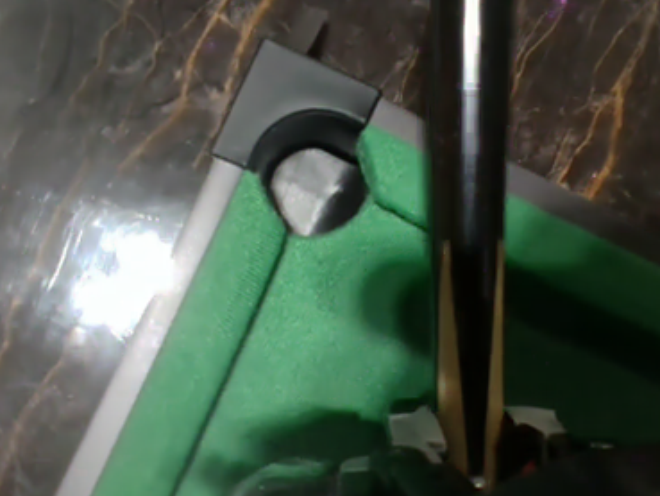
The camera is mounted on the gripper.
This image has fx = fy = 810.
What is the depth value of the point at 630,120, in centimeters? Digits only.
31.9

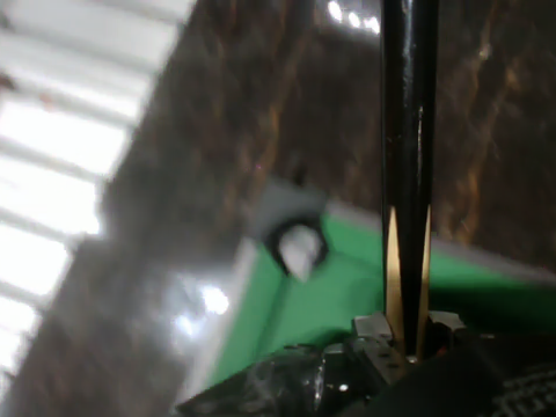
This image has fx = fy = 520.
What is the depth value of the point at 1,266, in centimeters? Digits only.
36.1

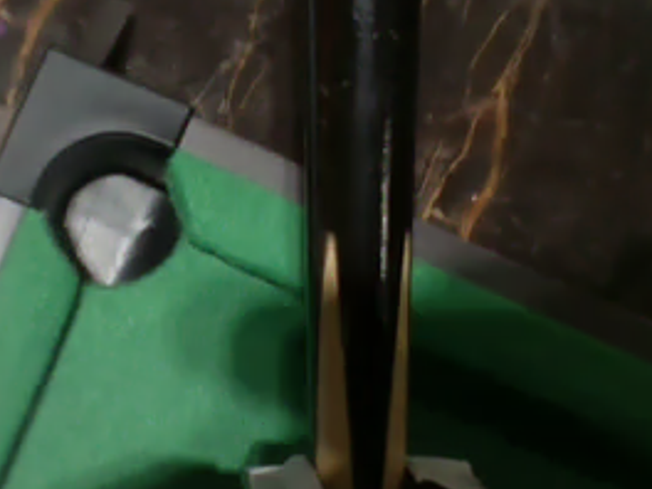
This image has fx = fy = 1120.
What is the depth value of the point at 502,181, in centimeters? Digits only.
35.8

